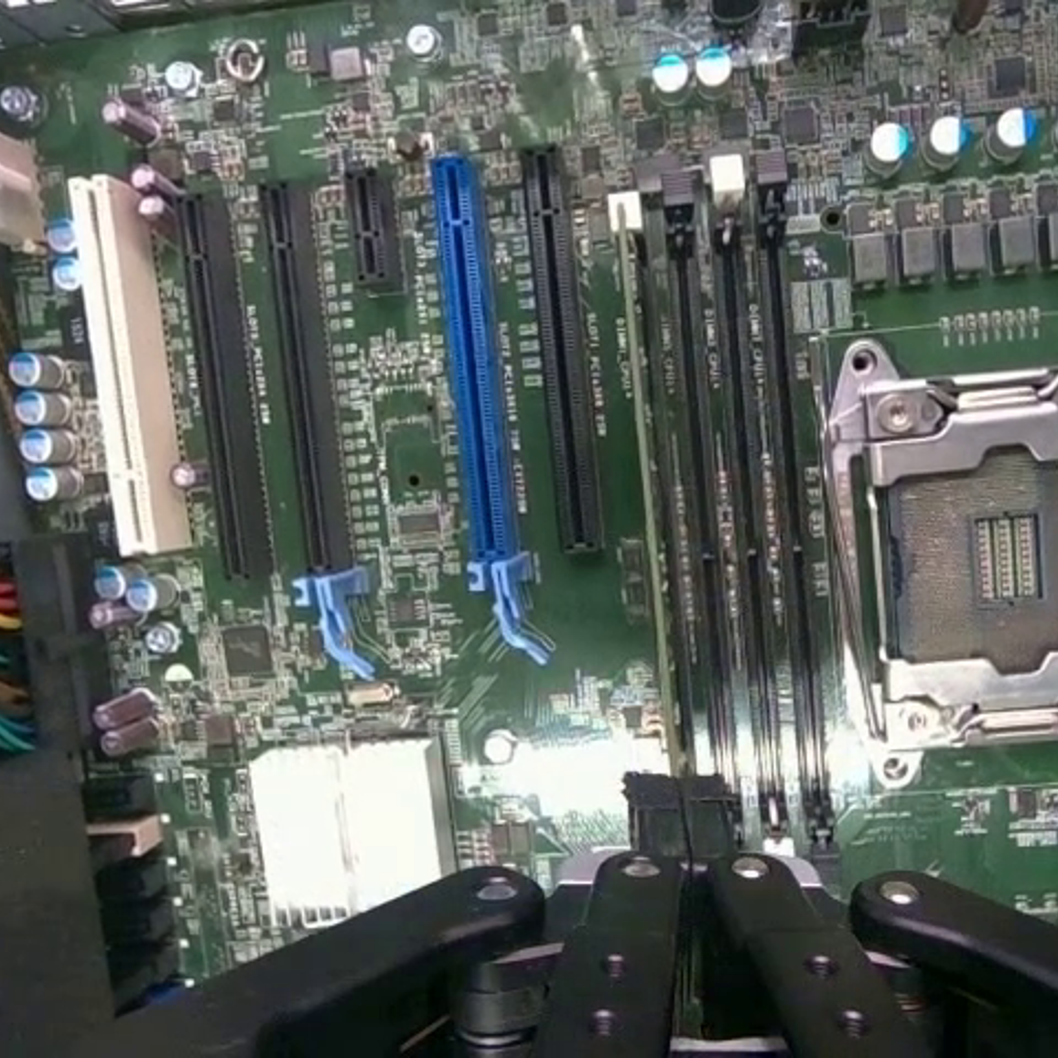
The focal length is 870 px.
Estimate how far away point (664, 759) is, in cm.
20.8
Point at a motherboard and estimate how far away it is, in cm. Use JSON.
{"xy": [631, 386], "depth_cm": 20.1}
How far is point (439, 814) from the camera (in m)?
0.208
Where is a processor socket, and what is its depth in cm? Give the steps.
Pixel: (1012, 556)
Edges: (1001, 373), (1036, 740)
Apparent span = √((1036 - 1001)² + (740 - 373)²) = 369 px
True span ≈ 8.3 cm
Depth = focal length · true span / apparent span = 870 · 8.3 / 369 = 19.6 cm
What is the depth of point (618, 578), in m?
0.205
